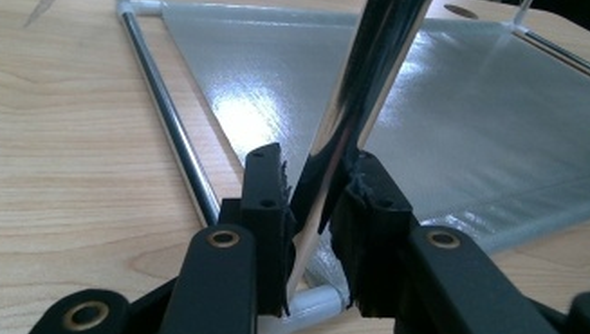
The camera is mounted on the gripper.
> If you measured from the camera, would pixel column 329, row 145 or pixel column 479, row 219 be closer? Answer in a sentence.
In this photo, of pixel column 329, row 145 and pixel column 479, row 219, the one closer to the camera is pixel column 329, row 145.
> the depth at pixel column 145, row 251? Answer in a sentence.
Seen from the camera, pixel column 145, row 251 lies at a depth of 14.3 cm.
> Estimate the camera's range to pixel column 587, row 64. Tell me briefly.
The depth of pixel column 587, row 64 is 43.0 cm.
